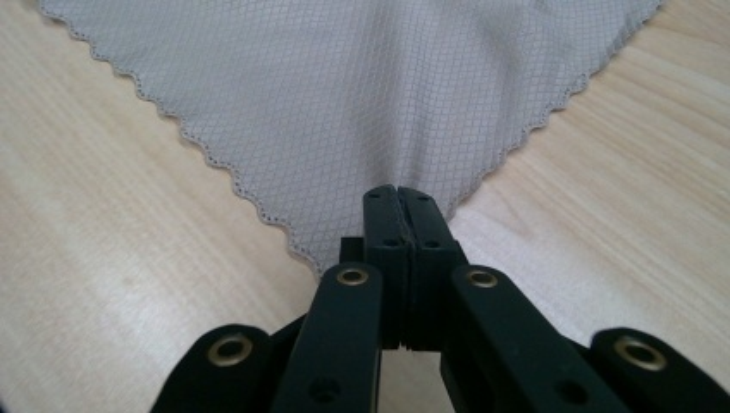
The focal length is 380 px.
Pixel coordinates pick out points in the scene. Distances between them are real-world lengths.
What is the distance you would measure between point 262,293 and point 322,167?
0.134 ft

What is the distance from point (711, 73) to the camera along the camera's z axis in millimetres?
154

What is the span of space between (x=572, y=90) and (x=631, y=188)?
0.04m

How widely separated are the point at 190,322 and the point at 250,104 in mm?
70

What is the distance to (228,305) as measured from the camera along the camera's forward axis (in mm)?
108

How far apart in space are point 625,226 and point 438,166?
6.9 cm

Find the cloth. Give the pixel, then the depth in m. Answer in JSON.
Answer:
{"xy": [362, 85], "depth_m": 0.130}

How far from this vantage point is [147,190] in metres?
0.12

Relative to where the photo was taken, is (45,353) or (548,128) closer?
(45,353)

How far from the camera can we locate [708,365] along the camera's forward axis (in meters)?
0.11

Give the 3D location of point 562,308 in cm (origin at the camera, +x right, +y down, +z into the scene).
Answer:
(5.9, 3.1, 11.2)

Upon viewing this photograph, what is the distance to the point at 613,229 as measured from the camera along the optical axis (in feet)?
0.40

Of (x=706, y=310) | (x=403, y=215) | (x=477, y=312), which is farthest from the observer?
(x=706, y=310)

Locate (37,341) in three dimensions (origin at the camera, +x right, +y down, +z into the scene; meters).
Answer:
(-0.089, 0.037, 0.101)

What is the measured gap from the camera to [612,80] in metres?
0.15

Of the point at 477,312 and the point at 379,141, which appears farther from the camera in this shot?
the point at 379,141

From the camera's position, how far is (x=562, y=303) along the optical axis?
0.370 feet

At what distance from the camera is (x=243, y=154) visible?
112mm
